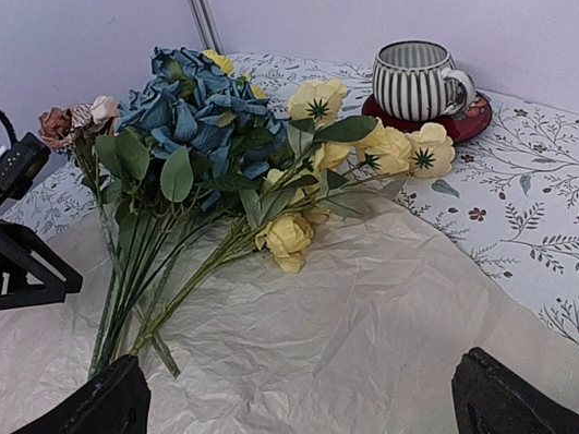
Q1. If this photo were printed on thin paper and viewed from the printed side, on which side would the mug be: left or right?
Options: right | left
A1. right

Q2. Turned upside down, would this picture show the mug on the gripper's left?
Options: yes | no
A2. yes

